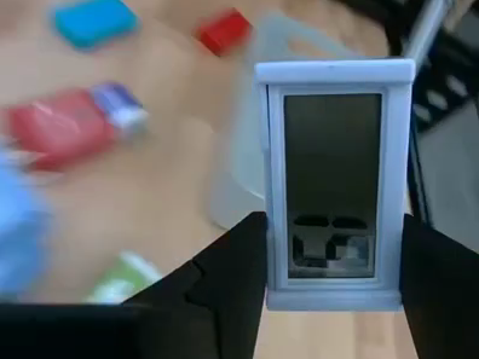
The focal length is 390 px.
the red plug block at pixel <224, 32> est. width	36 millimeters
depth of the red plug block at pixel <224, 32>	418 millimeters
